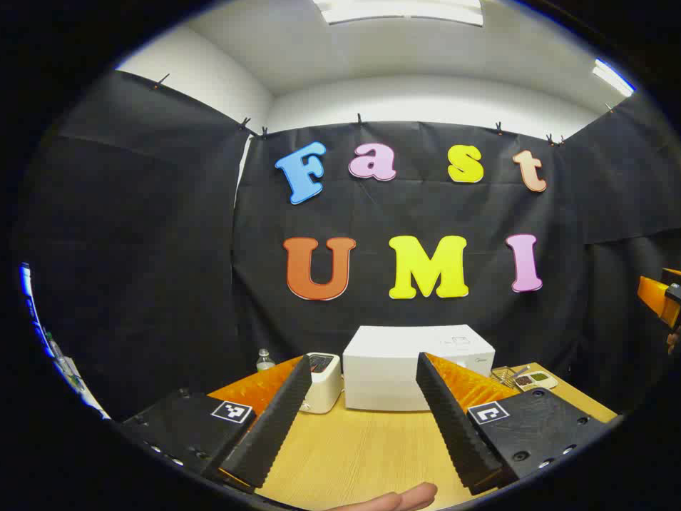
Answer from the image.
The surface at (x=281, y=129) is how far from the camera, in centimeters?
Around 107.5 centimeters.
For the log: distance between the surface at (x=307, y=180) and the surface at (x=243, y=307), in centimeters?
Around 70.6 centimeters.
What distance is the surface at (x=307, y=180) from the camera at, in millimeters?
Around 984 millimeters.
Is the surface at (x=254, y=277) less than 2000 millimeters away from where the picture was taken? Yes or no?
Yes.
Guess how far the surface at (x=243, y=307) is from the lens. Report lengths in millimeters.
Around 930 millimeters.
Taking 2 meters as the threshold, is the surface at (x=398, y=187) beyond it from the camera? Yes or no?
No.
